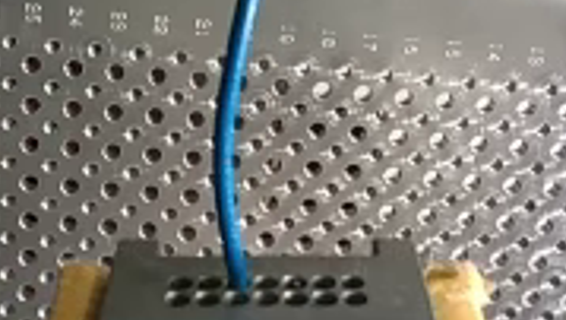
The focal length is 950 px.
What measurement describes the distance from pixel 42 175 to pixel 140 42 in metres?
0.083

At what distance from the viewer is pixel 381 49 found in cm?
45.3

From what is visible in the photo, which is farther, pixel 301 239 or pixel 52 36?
pixel 301 239

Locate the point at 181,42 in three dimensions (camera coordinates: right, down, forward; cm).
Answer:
(-4.8, -5.5, 44.9)

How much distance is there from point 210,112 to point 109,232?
8.2 centimetres

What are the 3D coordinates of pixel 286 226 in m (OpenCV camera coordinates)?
(0.002, 0.034, 0.482)

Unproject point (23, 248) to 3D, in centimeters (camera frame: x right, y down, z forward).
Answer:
(-13.1, 4.5, 47.7)

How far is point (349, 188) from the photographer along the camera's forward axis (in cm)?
47.4

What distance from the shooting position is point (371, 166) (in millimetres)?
471

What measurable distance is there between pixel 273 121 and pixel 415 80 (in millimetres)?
71

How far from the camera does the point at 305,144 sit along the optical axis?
18.37 inches

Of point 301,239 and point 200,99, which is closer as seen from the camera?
point 200,99

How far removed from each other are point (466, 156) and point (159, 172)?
152 mm

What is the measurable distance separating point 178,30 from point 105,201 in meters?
0.094

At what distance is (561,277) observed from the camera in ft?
1.622

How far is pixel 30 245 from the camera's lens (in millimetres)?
477

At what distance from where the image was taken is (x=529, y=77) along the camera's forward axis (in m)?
0.461

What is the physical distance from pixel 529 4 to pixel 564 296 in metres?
0.154

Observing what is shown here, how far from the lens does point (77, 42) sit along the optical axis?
44.7 cm

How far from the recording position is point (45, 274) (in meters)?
0.486
